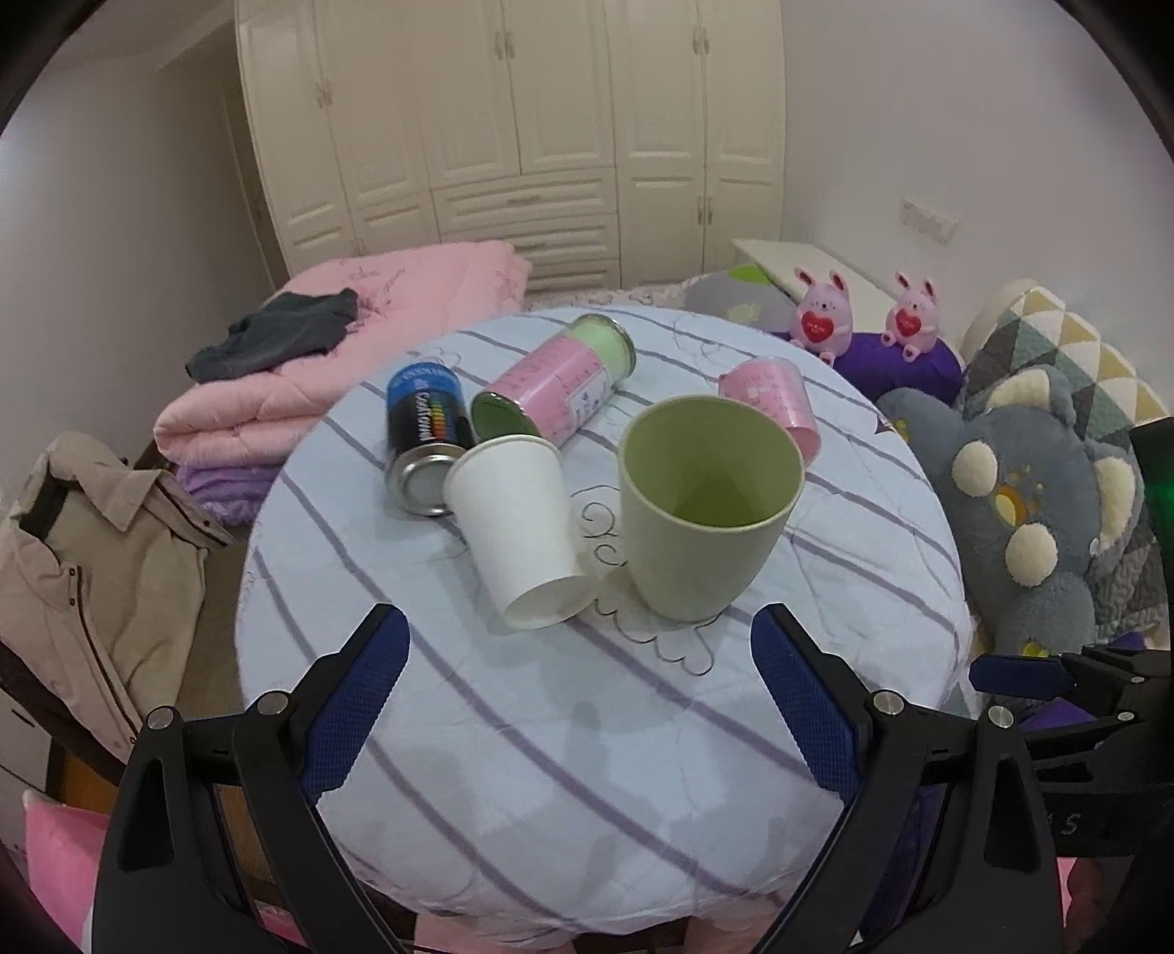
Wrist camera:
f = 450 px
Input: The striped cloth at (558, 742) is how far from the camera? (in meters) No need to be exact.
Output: 0.19
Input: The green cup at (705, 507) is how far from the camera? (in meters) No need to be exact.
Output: 0.24
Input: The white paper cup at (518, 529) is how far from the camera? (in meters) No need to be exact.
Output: 0.22
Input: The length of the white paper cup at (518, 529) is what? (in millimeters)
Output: 103
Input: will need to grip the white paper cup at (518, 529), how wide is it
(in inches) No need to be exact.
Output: 2
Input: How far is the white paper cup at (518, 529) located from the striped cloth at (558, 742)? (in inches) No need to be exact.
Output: 4
